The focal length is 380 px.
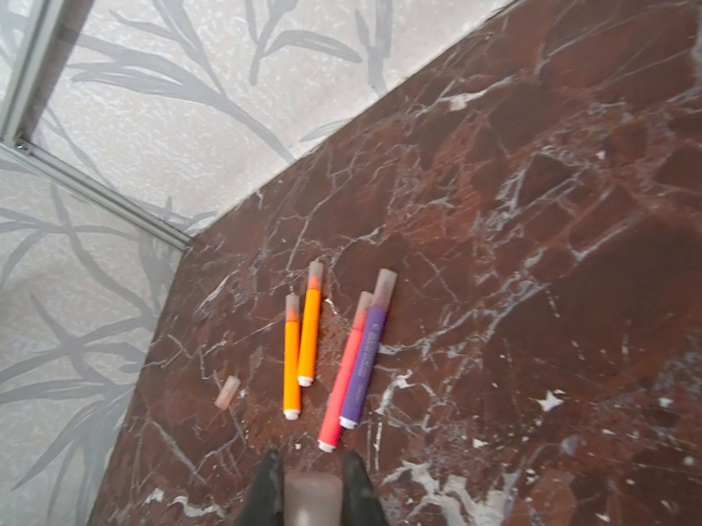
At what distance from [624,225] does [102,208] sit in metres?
0.896

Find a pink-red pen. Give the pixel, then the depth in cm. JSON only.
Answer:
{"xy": [342, 377], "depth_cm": 34.3}

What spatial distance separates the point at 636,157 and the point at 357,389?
0.253 meters

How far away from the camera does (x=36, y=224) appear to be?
68.1 centimetres

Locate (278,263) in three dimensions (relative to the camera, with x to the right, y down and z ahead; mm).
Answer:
(-106, 1, 532)

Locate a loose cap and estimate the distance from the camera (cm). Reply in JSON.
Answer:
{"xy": [227, 392], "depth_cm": 46.0}

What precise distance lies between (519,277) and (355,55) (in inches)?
15.28

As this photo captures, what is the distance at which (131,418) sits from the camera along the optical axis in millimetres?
646

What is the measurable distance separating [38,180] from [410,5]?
753 millimetres

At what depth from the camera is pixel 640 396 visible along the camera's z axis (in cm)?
22.1

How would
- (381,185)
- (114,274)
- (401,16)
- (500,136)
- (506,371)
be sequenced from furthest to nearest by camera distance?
(114,274) > (401,16) > (381,185) > (500,136) > (506,371)

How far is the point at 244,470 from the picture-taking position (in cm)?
39.5

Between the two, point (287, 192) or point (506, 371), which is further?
point (287, 192)

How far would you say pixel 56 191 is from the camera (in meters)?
0.723

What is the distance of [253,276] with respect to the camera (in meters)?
0.566

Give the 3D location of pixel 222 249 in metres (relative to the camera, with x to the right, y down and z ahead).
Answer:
(-0.243, -0.024, 0.694)

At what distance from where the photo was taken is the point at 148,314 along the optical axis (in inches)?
31.76

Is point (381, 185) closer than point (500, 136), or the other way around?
point (500, 136)

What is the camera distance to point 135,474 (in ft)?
1.788
